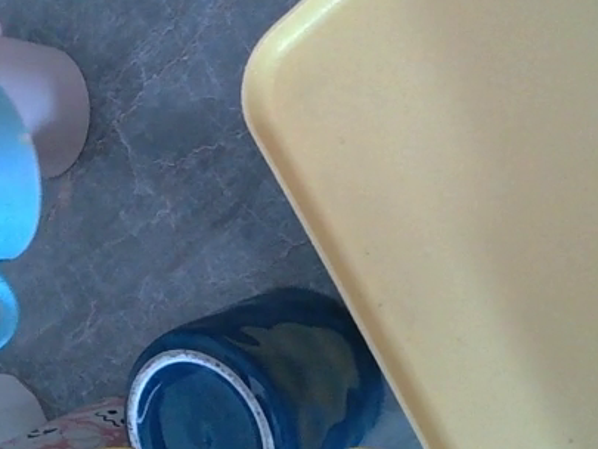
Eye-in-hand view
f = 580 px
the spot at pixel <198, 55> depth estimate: 11.9 inches.
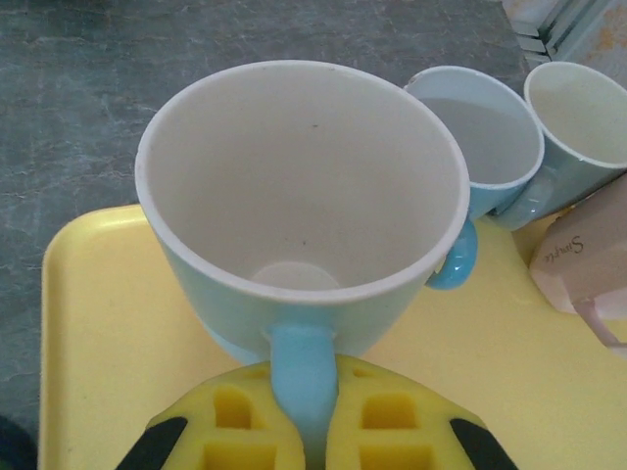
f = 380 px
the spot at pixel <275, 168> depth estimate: 5.5 inches.
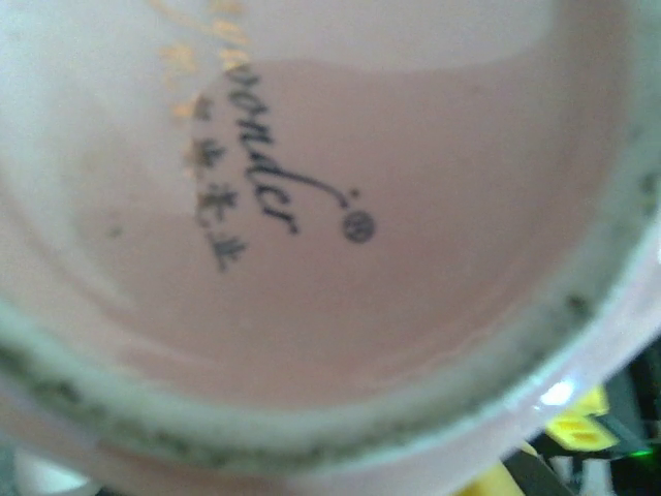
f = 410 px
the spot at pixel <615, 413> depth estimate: 5.1 inches.
